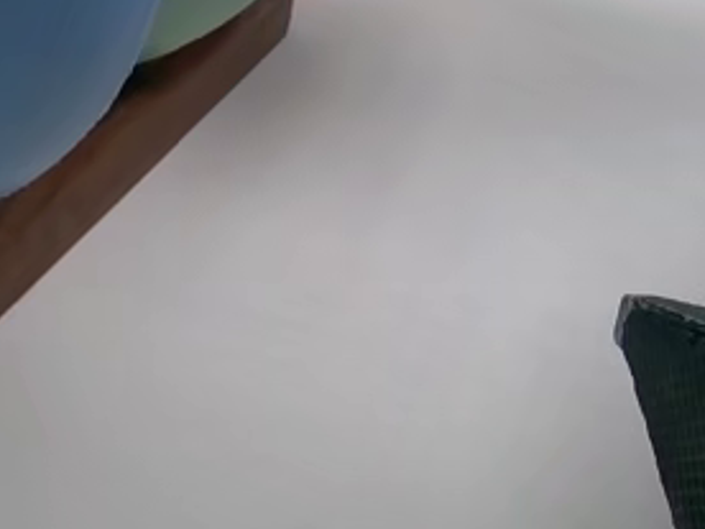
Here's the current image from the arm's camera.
What's the extra depth of the spot at (287, 238) beyond the spot at (266, 440)? No need to be exact. Answer in a sentence.
Answer: It's 2in deeper.
